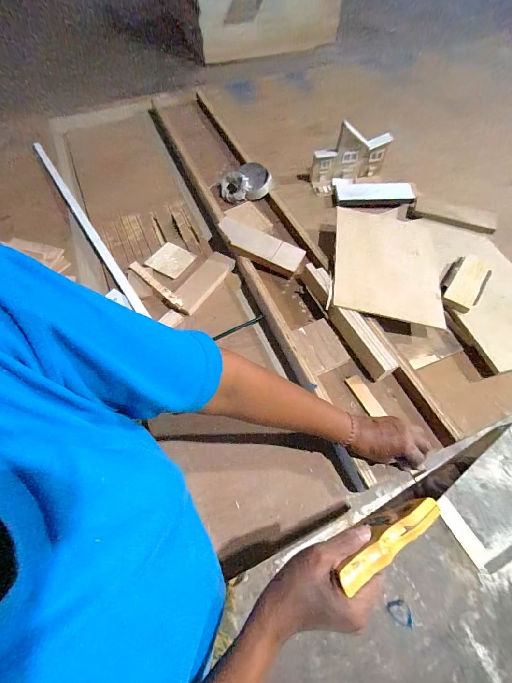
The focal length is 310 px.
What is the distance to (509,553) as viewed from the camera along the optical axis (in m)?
1.05

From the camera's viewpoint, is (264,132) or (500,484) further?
(500,484)

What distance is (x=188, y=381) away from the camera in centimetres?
27.2

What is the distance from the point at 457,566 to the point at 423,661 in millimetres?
283

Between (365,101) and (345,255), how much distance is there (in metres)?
0.96

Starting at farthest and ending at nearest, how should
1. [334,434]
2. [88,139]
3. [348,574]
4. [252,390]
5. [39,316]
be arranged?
1. [88,139]
2. [334,434]
3. [252,390]
4. [348,574]
5. [39,316]

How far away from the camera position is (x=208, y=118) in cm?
89.5

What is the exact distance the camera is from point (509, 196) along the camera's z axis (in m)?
0.81

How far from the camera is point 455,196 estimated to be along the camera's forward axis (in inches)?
31.40

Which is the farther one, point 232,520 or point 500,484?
point 500,484

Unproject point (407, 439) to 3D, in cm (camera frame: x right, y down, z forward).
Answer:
(19.6, 12.7, 40.0)

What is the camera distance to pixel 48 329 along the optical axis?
0.576 feet

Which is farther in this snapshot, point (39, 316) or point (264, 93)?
point (264, 93)

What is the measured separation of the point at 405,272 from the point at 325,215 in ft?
0.86

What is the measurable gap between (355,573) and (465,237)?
0.69m

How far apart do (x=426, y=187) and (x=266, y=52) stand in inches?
77.94

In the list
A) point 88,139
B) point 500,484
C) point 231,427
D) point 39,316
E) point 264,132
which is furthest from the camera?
point 500,484

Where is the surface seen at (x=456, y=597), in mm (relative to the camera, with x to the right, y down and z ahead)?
(617, 787, 948)

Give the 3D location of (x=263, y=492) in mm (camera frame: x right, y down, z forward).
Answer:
(11, 215, 439)

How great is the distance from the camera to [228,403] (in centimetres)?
32.1

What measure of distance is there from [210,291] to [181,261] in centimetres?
10.1

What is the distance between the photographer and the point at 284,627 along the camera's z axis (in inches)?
9.99

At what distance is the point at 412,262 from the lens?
24.60 inches
